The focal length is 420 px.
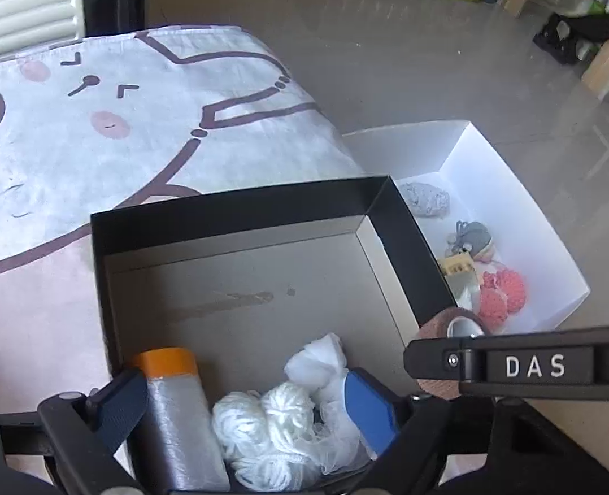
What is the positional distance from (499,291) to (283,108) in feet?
1.21

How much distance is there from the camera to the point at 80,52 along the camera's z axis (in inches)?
15.29

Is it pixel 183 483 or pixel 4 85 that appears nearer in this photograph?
pixel 183 483

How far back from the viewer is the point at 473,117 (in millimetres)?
853

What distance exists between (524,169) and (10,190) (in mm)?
885

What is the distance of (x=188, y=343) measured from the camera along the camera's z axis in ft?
0.85

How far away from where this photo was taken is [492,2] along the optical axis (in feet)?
4.85

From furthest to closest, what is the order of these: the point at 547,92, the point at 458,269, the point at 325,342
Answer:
the point at 547,92
the point at 458,269
the point at 325,342

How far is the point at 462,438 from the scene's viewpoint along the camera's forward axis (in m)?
0.09

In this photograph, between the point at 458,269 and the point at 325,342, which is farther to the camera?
the point at 458,269

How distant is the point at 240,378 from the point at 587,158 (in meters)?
1.14

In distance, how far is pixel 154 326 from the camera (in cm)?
25.7

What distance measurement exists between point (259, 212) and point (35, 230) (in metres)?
0.17

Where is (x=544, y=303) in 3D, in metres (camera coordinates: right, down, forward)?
(0.357, 0.073, 0.547)

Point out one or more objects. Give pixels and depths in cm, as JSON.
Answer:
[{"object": "white tray", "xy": [502, 170], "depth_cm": 57.3}, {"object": "black box", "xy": [248, 204], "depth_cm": 26.7}, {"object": "orange-capped grey roll", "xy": [180, 425], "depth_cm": 19.7}]

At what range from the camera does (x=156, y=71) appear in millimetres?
405

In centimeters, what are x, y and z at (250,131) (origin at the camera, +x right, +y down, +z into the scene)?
(-4.8, -10.8, 38.2)

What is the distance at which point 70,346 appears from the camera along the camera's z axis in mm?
237
